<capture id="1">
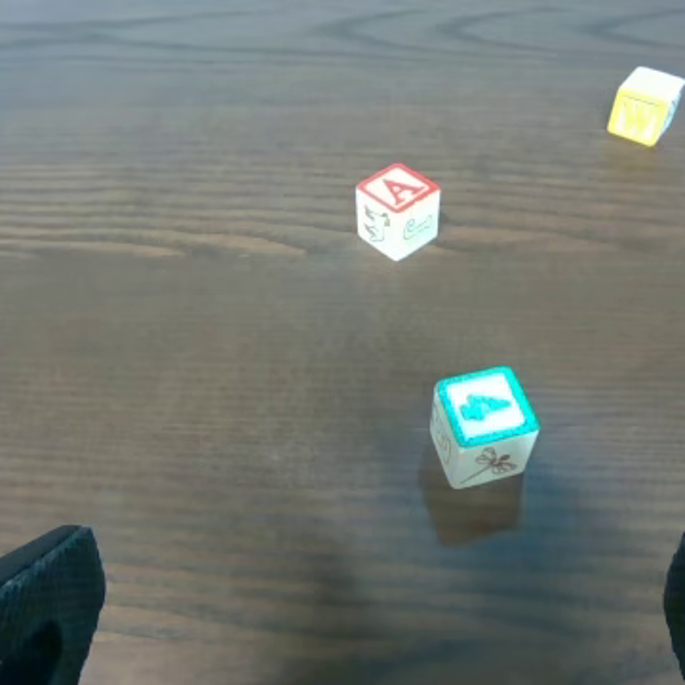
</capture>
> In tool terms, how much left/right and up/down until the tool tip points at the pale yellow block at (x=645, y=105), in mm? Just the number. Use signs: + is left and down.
(-153, -40)
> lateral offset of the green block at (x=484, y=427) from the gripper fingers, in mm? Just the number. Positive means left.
-36
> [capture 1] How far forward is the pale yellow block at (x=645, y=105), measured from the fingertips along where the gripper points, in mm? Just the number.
307
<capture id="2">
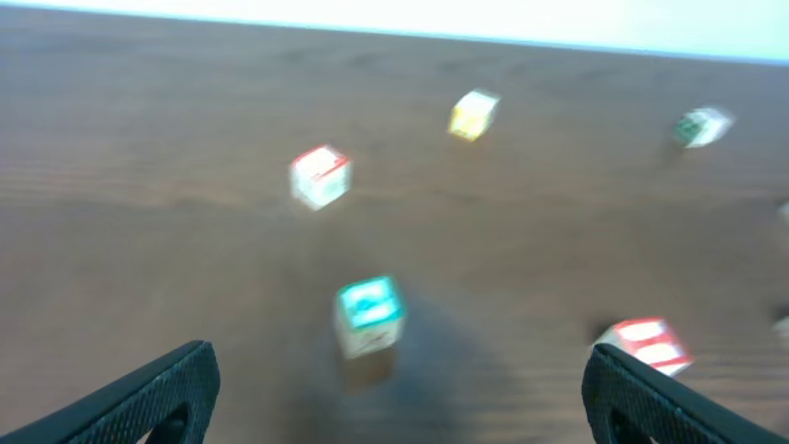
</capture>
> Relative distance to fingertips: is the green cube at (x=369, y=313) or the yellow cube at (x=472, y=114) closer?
green cube
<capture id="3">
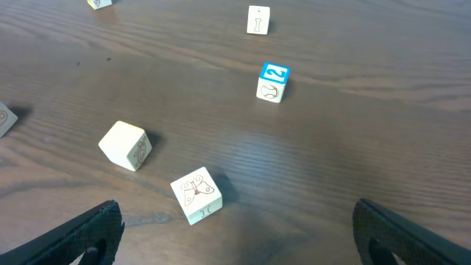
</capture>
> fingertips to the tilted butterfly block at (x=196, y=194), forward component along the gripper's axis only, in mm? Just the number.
73
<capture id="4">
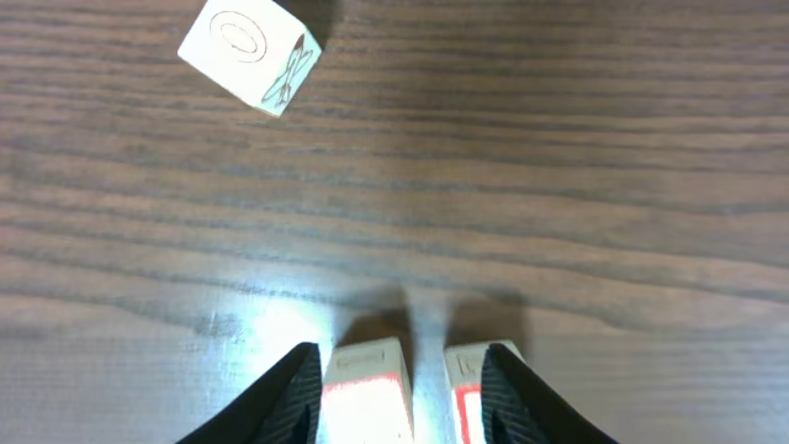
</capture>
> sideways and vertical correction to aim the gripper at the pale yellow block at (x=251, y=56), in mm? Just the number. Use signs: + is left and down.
(45, -64)
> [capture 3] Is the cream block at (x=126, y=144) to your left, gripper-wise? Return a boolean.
true
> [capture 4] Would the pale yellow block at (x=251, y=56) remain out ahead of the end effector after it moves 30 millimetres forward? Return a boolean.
true
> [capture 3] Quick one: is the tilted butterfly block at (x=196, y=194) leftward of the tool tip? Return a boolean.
true
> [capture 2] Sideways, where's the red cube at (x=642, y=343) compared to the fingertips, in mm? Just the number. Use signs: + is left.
-143
